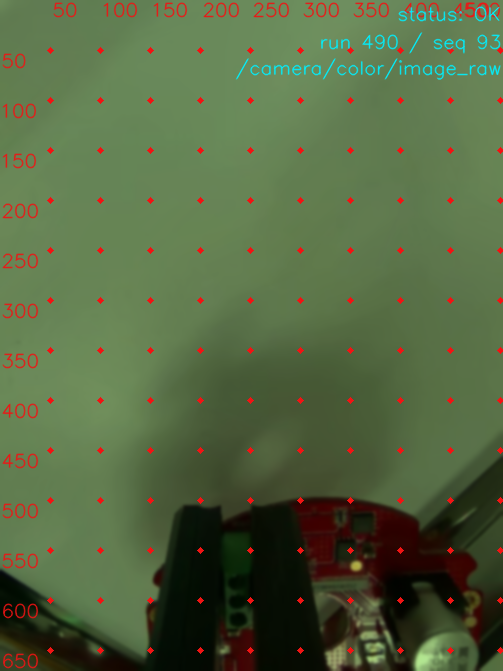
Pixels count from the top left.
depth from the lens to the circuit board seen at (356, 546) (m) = 0.116
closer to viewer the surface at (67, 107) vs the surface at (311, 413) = surface at (67, 107)
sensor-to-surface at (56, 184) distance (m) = 0.105
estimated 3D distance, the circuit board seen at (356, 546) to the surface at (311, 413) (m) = 0.040
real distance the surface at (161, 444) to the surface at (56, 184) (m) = 0.080
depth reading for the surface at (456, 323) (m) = 0.138
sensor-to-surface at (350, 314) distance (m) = 0.130
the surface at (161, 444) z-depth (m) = 0.128
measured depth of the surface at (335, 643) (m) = 0.119
